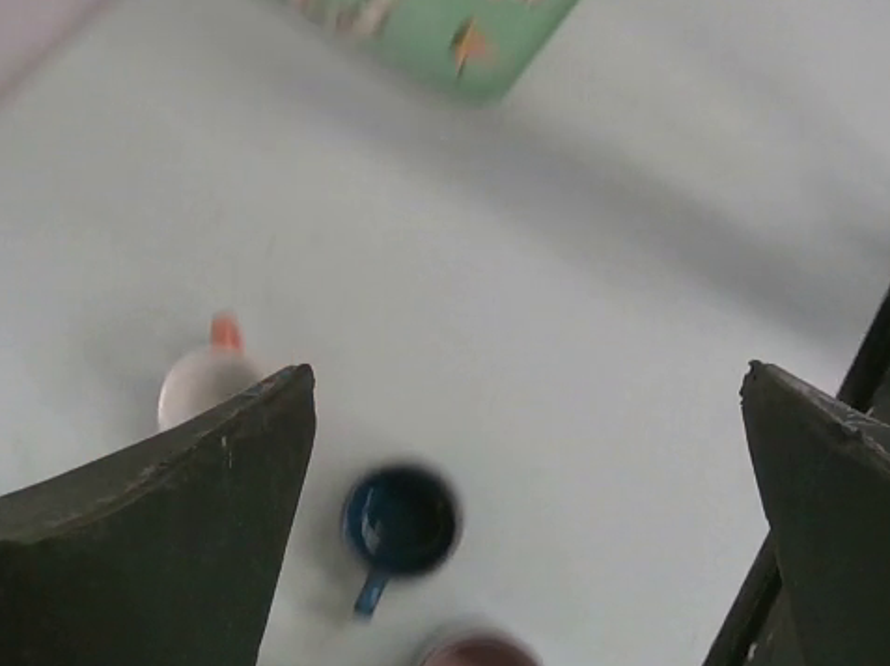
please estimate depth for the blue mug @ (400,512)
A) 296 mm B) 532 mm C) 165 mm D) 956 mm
B) 532 mm
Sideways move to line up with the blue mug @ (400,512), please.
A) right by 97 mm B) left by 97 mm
B) left by 97 mm
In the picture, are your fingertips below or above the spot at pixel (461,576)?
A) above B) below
A) above
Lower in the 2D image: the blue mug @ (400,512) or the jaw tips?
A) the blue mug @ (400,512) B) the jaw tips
A) the blue mug @ (400,512)
